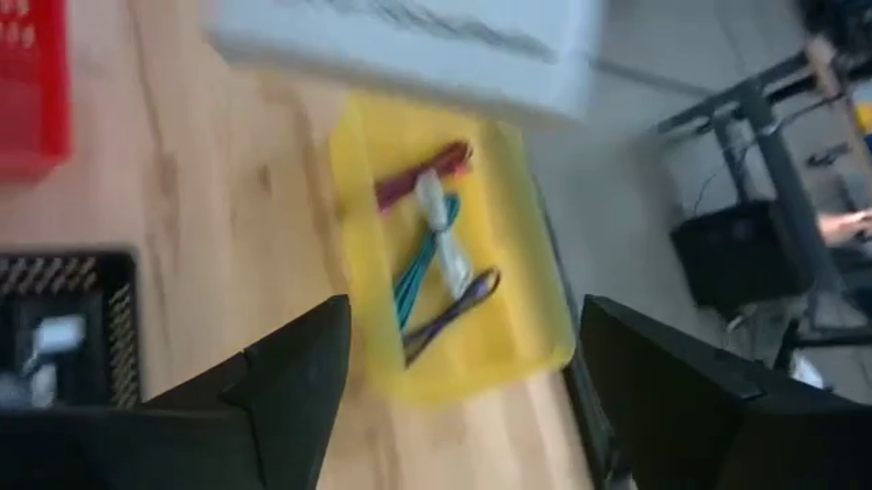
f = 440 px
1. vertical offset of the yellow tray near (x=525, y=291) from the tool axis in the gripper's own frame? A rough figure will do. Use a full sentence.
For the arm to point straight at the yellow tray near (x=525, y=291), its up/down shift in gripper coordinates is 15 cm down.
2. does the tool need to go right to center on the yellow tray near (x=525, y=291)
yes
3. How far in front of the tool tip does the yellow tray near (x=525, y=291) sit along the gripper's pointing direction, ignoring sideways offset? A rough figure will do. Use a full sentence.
The axial distance from the jaws to the yellow tray near (x=525, y=291) is 31 cm.
